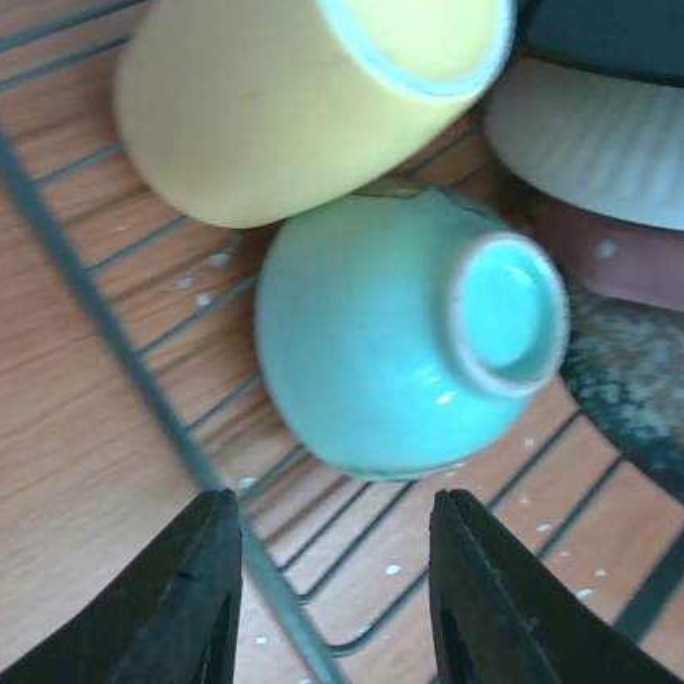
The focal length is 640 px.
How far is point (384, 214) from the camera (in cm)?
21.4
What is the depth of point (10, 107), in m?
0.21
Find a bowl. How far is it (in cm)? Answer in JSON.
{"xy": [414, 315], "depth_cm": 19.5}
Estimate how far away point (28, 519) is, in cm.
20.5
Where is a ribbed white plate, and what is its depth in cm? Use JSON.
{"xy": [673, 158], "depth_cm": 19.9}
